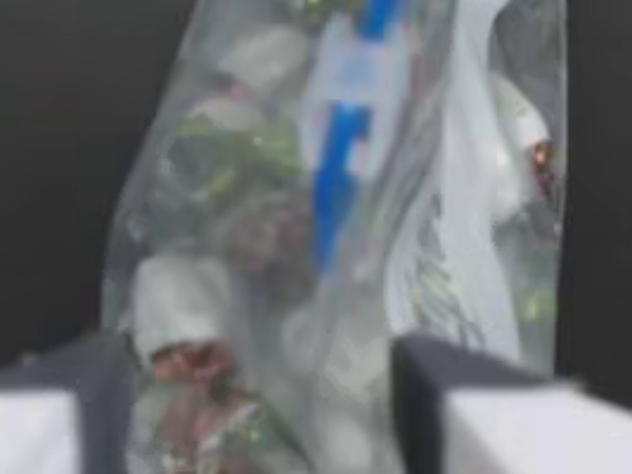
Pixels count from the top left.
(1) Which one is farther, camera-wise: the surface at (581, 22) or the surface at (590, 323)?
[A] the surface at (581, 22) [B] the surface at (590, 323)
Solution: [A] the surface at (581, 22)
(2) what is distance of the surface at (602, 297) to the camera
[A] 22 cm [B] 31 cm [C] 16 cm [D] 11 cm
Solution: [B] 31 cm
(3) Pick the farther one: the surface at (614, 5) or the surface at (93, 110).
[A] the surface at (93, 110) [B] the surface at (614, 5)
Solution: [B] the surface at (614, 5)
(4) Distance of the surface at (581, 117) from the lens?
[A] 12 cm [B] 24 cm [C] 17 cm [D] 34 cm
Solution: [D] 34 cm
(5) Can you tell how far the surface at (588, 138) is from the camera?
[A] 68 cm [B] 34 cm
Solution: [B] 34 cm
(6) How long would a straight line from the surface at (93, 110) to the surface at (588, 138) be?
[A] 5 cm [B] 11 cm
Solution: [B] 11 cm
(7) I need the actual distance from the surface at (581, 117) to the surface at (614, 5), not the on-screen one.
[A] 2 cm [B] 4 cm
Solution: [B] 4 cm
(8) What is the Euclidean distance between the surface at (581, 22) and the surface at (602, 297)?
[A] 12 cm [B] 17 cm [C] 25 cm [D] 8 cm
Solution: [D] 8 cm
